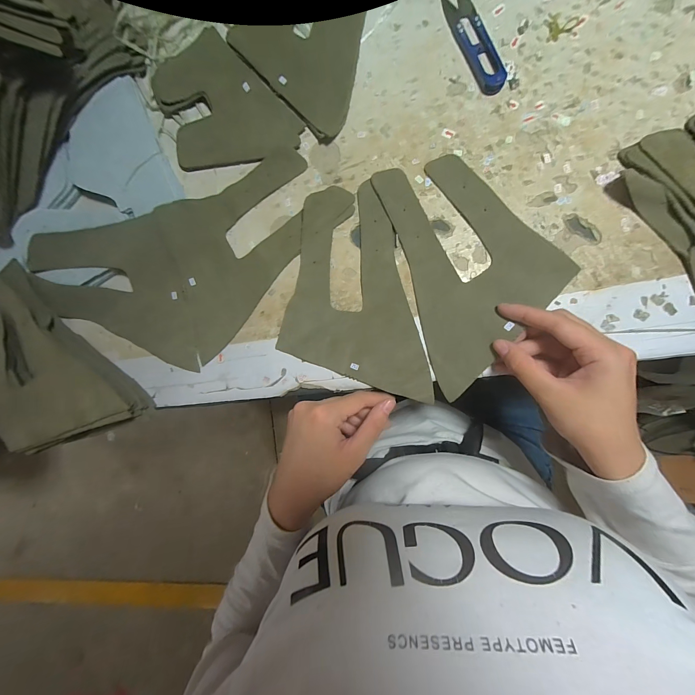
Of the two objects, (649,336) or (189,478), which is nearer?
(649,336)

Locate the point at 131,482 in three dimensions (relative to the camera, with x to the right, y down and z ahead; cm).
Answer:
(-95.5, 59.6, 135.0)

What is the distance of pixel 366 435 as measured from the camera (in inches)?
9.92

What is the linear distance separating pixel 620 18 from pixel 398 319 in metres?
0.30

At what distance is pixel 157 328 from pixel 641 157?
46.2 centimetres

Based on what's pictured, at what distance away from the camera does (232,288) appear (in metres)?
0.31

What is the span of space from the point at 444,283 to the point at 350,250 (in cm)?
9.2

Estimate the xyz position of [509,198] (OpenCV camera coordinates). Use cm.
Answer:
(14.2, -13.0, 26.6)

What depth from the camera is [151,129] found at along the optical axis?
322mm

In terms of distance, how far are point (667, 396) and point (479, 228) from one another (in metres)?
0.41

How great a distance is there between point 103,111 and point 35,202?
4.83 inches

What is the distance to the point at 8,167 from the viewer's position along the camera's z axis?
0.29m

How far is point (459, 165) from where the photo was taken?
0.890ft

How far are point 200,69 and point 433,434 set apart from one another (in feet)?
1.48

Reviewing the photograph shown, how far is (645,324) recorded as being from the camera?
249 millimetres

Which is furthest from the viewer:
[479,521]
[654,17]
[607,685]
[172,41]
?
[172,41]

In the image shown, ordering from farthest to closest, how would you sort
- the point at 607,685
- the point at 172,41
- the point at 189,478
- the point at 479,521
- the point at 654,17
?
the point at 189,478 > the point at 172,41 > the point at 654,17 > the point at 479,521 > the point at 607,685

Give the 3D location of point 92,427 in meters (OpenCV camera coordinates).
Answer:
(-0.252, 0.079, 0.302)

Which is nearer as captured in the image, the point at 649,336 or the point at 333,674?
the point at 333,674

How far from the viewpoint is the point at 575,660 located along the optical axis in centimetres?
13.0

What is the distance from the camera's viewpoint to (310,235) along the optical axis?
0.29m

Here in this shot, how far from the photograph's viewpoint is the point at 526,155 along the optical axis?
0.26 metres
